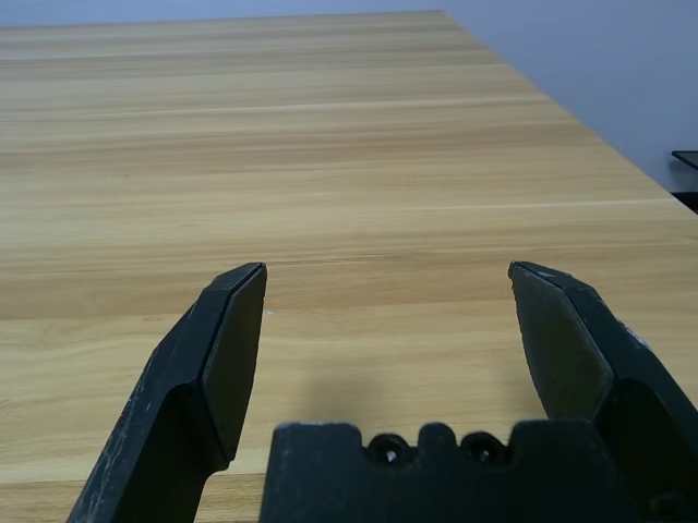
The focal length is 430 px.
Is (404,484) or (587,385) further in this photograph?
(587,385)

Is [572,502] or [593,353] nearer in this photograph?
[572,502]

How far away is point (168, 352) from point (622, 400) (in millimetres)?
86

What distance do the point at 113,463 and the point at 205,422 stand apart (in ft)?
0.065

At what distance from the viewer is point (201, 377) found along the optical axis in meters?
0.079

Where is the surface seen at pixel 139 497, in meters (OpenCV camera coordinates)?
(-0.032, 0.037, 0.066)

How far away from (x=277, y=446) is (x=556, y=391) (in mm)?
69

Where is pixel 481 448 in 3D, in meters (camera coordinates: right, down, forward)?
(0.020, 0.027, 0.062)

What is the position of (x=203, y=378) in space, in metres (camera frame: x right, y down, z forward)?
(-0.026, 0.022, 0.079)

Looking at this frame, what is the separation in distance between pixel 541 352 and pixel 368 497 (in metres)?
0.070

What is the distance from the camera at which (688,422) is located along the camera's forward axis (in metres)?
0.068

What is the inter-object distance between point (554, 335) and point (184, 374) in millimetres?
81

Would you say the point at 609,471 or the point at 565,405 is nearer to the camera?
the point at 609,471

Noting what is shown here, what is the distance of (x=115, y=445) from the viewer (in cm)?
6.9

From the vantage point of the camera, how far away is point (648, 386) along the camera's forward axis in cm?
7.4

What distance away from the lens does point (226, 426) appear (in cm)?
9.0

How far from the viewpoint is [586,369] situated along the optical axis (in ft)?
0.281

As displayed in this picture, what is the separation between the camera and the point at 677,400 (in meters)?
0.071

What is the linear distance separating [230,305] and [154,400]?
2.8 cm

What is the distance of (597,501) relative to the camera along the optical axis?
2.09 inches

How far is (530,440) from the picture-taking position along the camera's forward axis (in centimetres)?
6.0
